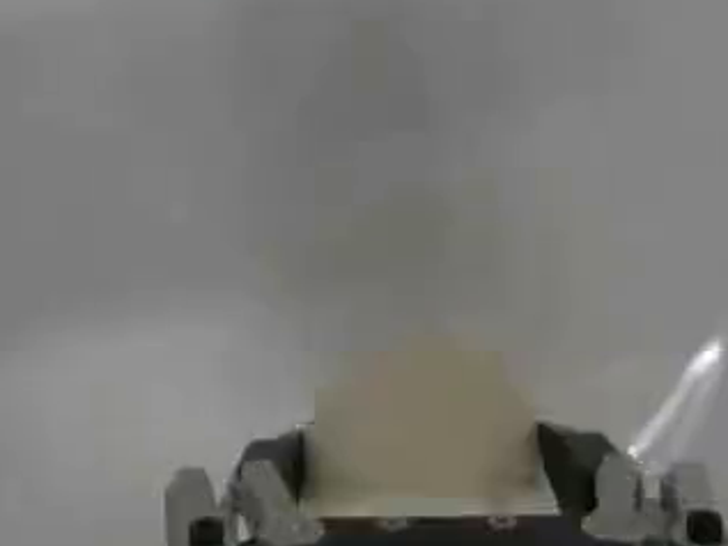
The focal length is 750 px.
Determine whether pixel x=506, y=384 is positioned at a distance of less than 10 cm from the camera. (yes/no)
no

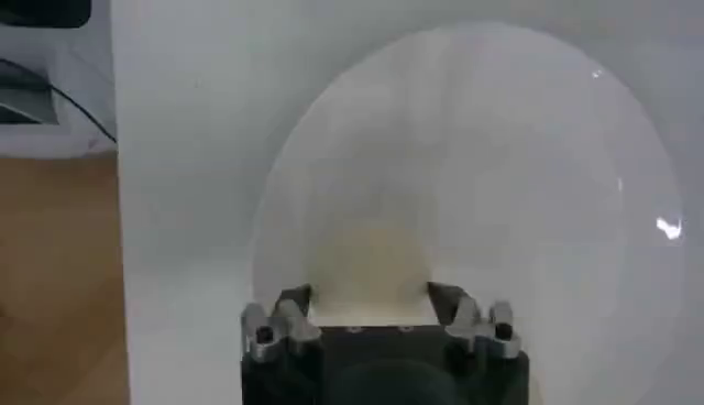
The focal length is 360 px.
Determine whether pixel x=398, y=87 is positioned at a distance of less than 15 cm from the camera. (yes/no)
no

